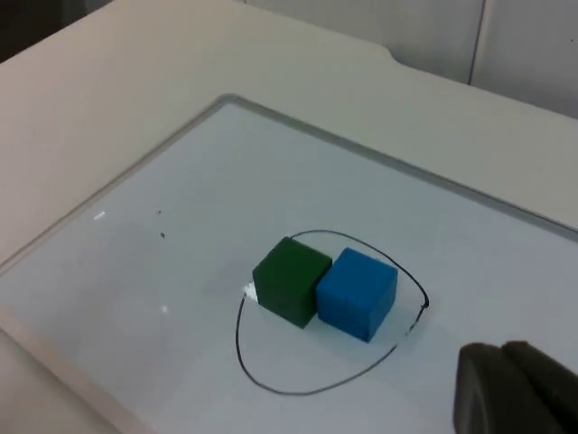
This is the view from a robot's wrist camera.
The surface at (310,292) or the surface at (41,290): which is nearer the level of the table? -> the surface at (41,290)
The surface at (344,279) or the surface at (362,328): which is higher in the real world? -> the surface at (344,279)
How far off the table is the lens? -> 16.3 inches
